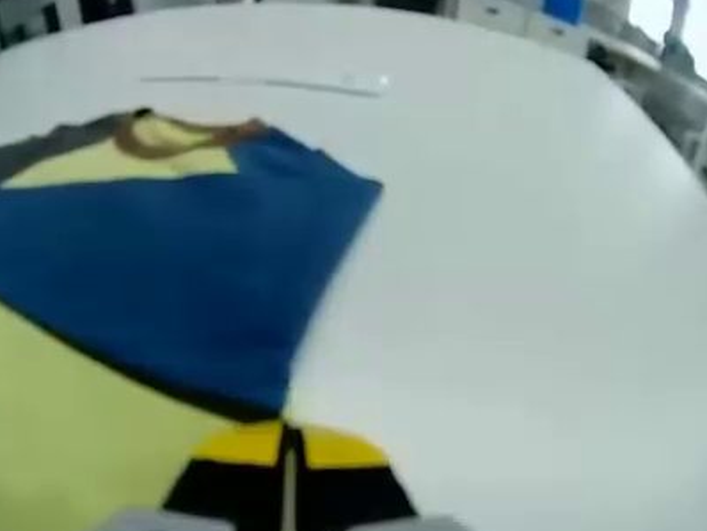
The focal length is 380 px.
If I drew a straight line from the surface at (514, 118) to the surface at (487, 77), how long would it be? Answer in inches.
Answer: 5.1 inches
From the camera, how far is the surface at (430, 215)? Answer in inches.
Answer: 8.4 inches
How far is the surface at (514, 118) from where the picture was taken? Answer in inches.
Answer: 13.1 inches
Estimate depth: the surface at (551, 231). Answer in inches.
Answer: 8.4 inches
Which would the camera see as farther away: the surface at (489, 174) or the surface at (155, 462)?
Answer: the surface at (489, 174)
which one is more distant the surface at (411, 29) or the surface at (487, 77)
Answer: the surface at (411, 29)
